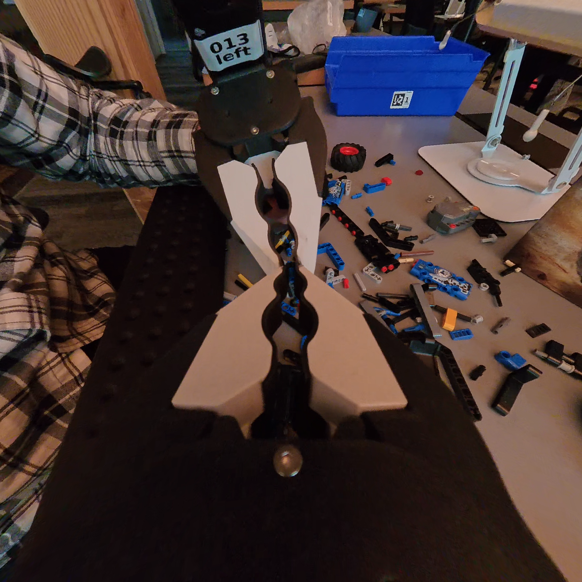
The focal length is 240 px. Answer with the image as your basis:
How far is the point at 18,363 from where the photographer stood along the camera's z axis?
197mm

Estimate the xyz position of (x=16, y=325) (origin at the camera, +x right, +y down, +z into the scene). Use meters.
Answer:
(-0.194, 0.024, 0.173)

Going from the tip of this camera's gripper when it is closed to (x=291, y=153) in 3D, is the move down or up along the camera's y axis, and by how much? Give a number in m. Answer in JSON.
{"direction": "up", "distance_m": 0.078}

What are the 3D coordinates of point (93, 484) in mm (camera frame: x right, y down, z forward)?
(-39, 39, 49)

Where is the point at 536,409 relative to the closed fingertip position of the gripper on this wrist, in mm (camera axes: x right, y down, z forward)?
(183, 104, 30)

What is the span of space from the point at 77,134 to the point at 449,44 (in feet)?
2.591

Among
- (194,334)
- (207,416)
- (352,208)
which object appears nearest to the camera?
(207,416)

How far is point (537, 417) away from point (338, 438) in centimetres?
21.8

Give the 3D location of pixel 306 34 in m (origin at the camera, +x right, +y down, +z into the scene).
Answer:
(0.049, -0.803, 0.765)

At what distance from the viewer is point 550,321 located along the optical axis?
0.228 m

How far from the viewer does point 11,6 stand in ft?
6.035

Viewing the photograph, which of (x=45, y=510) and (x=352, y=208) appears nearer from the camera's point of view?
(x=45, y=510)

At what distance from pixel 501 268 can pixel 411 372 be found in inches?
11.14

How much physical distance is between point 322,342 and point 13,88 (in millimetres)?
381

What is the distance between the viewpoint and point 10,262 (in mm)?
212

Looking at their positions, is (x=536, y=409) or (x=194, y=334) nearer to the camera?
(x=194, y=334)

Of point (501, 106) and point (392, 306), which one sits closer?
point (392, 306)

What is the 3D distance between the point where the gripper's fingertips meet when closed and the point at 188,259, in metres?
0.142

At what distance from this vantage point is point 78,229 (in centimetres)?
140.1

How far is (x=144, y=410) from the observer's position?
6.2 cm

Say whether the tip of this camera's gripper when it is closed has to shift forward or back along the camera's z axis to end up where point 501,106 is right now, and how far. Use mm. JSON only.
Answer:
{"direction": "forward", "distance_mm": 223}

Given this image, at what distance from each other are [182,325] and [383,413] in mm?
180

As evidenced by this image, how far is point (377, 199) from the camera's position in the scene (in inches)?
13.84

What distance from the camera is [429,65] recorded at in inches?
18.64

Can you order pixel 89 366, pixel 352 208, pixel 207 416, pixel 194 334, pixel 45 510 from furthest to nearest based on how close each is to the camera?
pixel 352 208, pixel 89 366, pixel 45 510, pixel 194 334, pixel 207 416

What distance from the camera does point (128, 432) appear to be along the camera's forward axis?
0.057 meters

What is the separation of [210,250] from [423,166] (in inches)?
15.16
